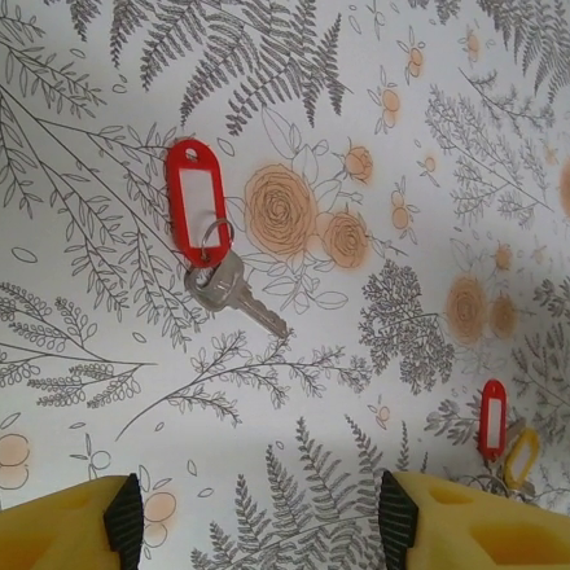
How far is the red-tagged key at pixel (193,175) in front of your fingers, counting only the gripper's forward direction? 126 mm.
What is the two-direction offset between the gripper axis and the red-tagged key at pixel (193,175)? Left: 24 mm / up: 35 mm.
